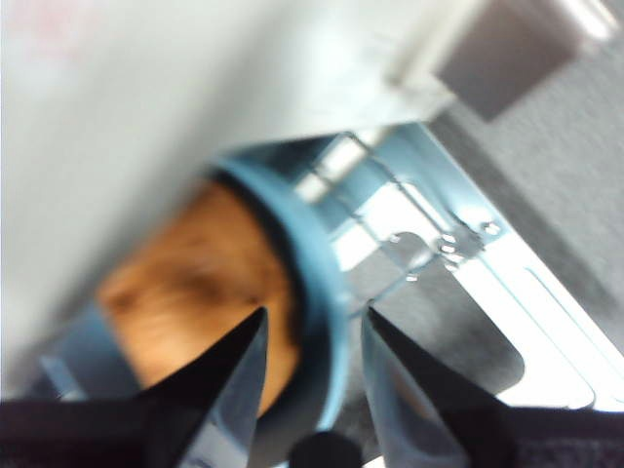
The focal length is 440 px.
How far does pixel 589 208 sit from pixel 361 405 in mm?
178

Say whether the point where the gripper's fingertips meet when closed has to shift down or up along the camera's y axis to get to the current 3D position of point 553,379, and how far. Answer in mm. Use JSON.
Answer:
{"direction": "down", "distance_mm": 38}

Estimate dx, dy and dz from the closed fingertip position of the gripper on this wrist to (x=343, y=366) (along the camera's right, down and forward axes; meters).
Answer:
(0.009, 0.022, 0.023)

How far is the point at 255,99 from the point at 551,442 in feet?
0.22

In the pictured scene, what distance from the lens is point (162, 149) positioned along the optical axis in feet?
0.23

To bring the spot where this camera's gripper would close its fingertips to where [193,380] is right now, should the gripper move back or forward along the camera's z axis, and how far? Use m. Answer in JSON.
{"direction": "back", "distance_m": 0.047}

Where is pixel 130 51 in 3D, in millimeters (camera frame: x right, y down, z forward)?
(-27, -25, 62)

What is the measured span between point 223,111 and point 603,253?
0.21 meters

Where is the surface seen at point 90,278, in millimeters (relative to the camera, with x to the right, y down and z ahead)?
(-46, 9, 89)

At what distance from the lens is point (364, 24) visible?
7.9cm

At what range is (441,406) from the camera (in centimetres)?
7.9

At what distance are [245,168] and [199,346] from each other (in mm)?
61

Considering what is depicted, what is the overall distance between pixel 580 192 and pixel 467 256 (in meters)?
0.07

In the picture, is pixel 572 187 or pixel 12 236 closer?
pixel 12 236

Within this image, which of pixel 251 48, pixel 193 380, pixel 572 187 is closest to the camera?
pixel 251 48

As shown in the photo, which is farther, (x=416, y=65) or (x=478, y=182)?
(x=478, y=182)

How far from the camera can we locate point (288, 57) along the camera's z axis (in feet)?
0.24

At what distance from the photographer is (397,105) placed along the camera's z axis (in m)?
0.14

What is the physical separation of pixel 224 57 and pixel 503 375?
0.24m

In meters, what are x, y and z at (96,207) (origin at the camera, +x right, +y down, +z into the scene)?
(-0.038, -0.004, 0.076)

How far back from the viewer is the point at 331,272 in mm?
151

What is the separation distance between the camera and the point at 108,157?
71 millimetres

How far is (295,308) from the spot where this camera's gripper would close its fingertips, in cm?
2.7

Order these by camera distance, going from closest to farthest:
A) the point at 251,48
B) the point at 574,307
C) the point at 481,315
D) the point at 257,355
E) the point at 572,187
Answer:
1. the point at 251,48
2. the point at 257,355
3. the point at 574,307
4. the point at 572,187
5. the point at 481,315

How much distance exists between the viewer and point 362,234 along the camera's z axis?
0.22 meters

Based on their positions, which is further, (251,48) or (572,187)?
(572,187)

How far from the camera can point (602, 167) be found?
20.7 centimetres
